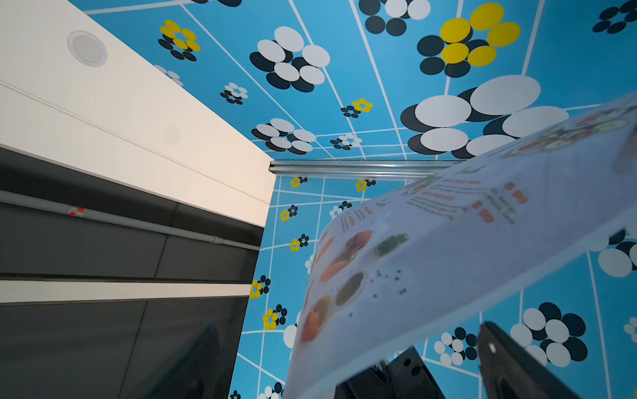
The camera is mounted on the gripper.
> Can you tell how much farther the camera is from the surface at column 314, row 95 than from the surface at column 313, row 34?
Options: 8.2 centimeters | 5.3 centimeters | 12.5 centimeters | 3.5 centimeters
12.5 centimeters
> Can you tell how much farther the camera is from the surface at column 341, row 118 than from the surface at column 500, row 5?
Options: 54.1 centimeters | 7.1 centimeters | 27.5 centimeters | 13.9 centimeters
27.5 centimeters
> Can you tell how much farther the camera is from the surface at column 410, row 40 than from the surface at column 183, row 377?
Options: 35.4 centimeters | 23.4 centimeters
23.4 centimeters
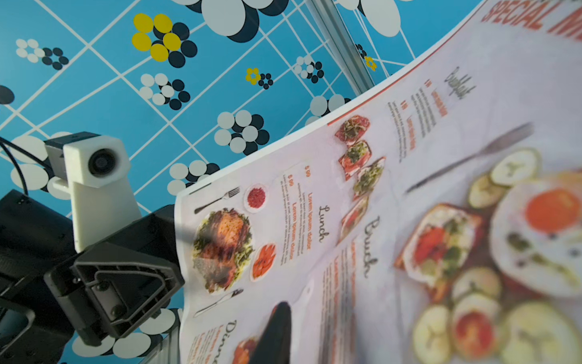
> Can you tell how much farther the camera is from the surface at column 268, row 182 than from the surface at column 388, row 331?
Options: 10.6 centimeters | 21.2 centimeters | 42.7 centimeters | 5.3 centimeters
10.6 centimeters
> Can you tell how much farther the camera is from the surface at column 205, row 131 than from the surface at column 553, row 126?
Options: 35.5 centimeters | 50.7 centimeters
50.7 centimeters
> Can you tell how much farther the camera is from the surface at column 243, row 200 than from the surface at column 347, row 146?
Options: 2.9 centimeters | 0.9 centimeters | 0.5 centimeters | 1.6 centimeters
2.9 centimeters
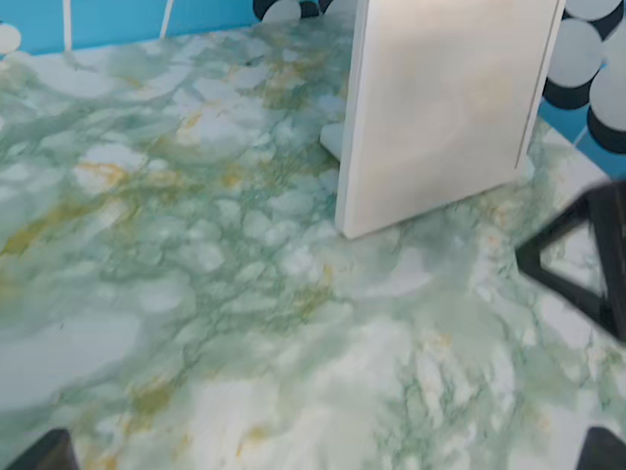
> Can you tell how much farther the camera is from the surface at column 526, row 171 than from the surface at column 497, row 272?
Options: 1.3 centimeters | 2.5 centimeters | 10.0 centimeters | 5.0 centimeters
10.0 centimeters
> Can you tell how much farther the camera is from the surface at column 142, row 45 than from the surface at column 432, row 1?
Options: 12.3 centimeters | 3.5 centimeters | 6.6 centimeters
12.3 centimeters
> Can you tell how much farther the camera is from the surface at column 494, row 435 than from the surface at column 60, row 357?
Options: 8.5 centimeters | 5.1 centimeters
5.1 centimeters
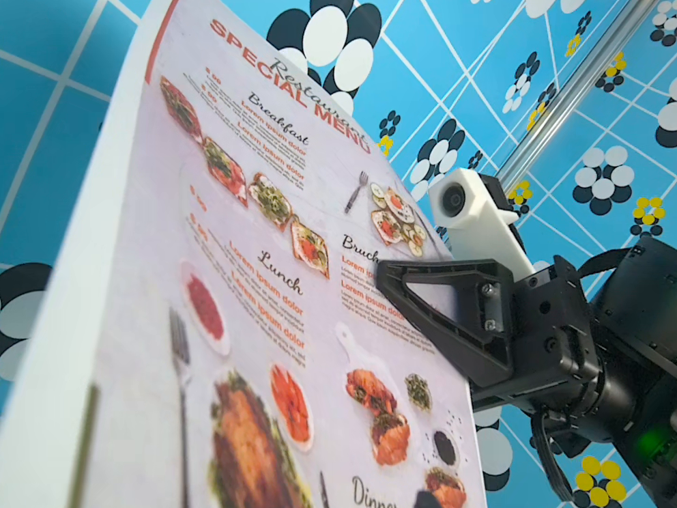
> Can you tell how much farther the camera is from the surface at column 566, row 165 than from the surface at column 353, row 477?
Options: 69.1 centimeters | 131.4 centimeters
69.1 centimeters
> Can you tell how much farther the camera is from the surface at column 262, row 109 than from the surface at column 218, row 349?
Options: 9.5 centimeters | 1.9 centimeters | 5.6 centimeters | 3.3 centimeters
9.5 centimeters
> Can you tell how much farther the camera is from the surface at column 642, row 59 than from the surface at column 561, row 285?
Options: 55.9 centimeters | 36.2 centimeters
55.9 centimeters
